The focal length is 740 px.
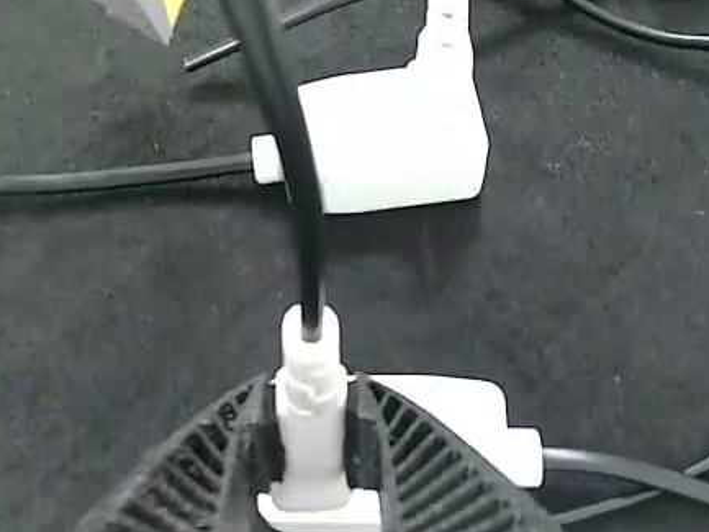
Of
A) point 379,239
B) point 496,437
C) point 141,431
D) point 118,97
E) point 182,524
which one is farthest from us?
point 118,97

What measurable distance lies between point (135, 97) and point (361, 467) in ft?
0.432

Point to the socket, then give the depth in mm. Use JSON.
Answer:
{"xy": [469, 411], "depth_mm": 146}

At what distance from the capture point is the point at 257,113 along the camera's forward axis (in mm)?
204

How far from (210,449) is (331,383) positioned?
22mm

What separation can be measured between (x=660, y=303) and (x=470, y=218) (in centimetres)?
5.0

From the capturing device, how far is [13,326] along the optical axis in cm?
17.8

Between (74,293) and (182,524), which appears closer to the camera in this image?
(182,524)

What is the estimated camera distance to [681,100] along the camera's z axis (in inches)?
7.95

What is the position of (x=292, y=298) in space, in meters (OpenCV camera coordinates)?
(-0.015, 0.008, 0.179)

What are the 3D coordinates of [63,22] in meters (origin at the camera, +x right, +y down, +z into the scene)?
(-0.084, -0.070, 0.221)

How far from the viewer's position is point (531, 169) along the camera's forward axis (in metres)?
0.193

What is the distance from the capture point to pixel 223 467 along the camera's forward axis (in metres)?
0.106

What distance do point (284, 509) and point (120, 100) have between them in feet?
0.416

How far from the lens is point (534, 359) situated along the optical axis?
6.69 inches

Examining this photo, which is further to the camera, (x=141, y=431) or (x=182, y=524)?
(x=141, y=431)

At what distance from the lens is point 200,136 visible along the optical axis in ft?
0.660

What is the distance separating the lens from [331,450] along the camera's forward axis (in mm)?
126

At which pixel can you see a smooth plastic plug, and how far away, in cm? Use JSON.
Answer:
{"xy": [311, 452], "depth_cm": 12.6}
